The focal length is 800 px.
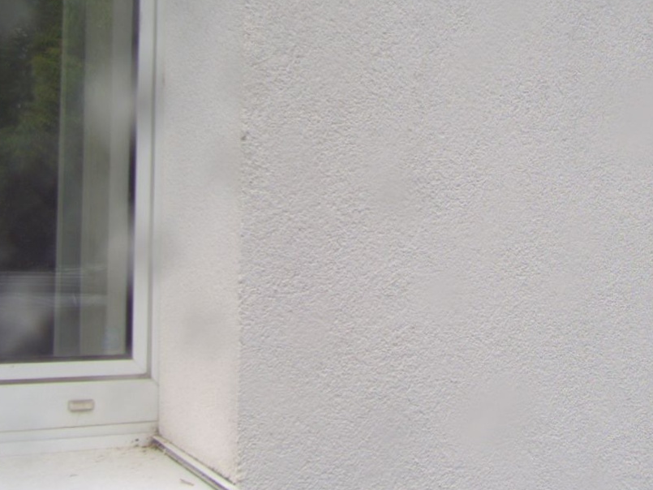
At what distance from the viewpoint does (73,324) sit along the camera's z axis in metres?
2.09

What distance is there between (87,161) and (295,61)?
79 centimetres

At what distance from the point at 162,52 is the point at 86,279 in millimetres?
811

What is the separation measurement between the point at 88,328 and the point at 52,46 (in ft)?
2.46

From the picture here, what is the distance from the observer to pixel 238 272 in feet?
4.63

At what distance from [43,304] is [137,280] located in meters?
0.78

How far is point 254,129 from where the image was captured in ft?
4.87

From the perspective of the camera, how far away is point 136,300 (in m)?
1.47

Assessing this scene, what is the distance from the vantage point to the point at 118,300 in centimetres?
147

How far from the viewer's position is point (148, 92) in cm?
152

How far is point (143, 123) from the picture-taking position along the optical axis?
170cm

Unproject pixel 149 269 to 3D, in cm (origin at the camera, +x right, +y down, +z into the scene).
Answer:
(-33, 5, 148)

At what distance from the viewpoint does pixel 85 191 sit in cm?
201

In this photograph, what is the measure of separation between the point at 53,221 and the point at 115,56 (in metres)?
0.59

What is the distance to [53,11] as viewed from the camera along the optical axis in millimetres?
2164

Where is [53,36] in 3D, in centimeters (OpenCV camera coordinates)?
(-73, -53, 214)

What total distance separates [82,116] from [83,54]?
15cm

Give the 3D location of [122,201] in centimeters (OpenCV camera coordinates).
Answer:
(-44, -9, 170)
